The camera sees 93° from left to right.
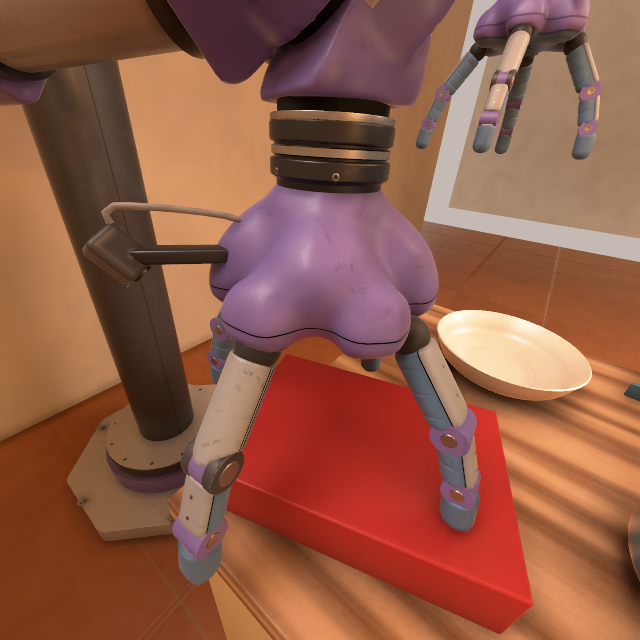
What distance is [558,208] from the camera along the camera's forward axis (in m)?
4.589

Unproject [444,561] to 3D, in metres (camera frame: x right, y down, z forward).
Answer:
(0.074, 0.143, 0.179)

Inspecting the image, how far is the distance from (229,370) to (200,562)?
10.2cm

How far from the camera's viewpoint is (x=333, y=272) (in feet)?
0.404

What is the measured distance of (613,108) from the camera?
3898mm

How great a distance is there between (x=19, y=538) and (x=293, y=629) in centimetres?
98.4

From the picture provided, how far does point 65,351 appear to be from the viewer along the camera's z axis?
1029mm

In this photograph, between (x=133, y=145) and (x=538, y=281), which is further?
(x=538, y=281)

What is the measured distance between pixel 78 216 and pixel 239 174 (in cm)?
91.9

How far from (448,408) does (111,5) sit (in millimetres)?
249

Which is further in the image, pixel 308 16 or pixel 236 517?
pixel 236 517

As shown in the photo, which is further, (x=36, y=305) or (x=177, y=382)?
(x=36, y=305)

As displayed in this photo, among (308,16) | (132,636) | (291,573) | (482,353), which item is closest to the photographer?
(308,16)

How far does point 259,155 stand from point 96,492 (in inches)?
54.32

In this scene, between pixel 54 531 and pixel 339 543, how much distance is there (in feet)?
3.171

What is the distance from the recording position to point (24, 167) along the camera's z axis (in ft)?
2.631

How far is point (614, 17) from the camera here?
3629 millimetres

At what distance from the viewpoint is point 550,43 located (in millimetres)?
382

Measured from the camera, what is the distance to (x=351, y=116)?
0.389 feet

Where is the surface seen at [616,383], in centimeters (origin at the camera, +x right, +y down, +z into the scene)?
(40.5, 8.7, 41.3)

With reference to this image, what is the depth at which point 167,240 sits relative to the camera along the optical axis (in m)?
1.177

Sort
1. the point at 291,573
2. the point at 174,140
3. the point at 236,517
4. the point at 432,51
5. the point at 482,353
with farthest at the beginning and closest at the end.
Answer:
1. the point at 432,51
2. the point at 174,140
3. the point at 482,353
4. the point at 236,517
5. the point at 291,573

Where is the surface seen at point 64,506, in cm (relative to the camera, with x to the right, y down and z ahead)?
(-69.1, 50.5, 81.7)
